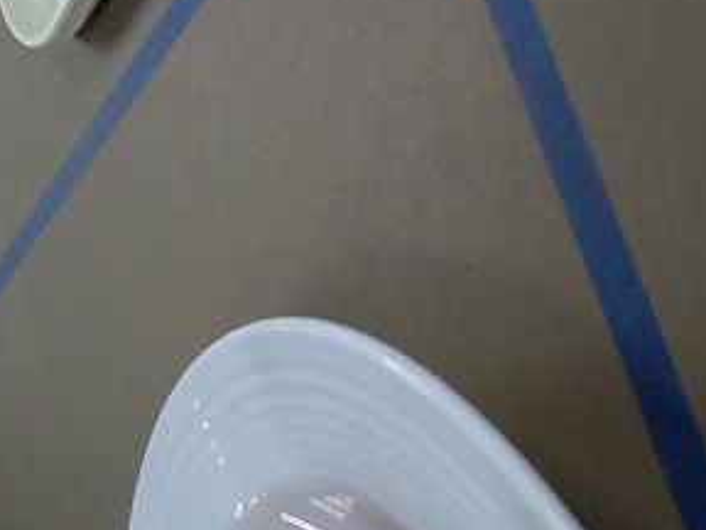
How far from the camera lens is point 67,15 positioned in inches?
13.17

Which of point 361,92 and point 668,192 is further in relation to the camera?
point 361,92

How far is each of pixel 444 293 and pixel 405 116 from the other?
1.45 inches

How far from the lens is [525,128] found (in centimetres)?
20.1

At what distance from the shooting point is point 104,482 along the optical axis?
37.6 cm

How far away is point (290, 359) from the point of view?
0.205 metres

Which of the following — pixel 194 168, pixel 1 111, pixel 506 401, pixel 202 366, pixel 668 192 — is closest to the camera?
pixel 668 192

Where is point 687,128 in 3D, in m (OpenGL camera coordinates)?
(0.052, 0.021, -0.172)

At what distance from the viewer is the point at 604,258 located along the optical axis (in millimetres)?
189

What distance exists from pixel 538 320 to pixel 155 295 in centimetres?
15.8

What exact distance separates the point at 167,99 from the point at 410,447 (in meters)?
0.167

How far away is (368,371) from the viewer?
18.3cm

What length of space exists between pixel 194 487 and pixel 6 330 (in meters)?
0.221

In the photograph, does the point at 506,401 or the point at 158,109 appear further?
the point at 158,109

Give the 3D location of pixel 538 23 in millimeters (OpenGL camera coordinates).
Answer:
(32, 42, -196)

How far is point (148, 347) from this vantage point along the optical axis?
0.339 m

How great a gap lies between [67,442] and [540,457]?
237 mm

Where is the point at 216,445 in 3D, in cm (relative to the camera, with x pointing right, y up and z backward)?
(-2.8, -3.7, -23.6)

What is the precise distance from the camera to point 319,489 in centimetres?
21.2

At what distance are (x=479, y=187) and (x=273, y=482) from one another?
70mm

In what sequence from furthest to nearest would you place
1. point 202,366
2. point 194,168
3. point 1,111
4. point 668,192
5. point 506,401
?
1. point 1,111
2. point 194,168
3. point 202,366
4. point 506,401
5. point 668,192

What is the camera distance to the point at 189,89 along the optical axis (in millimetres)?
305

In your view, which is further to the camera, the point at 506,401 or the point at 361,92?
the point at 361,92
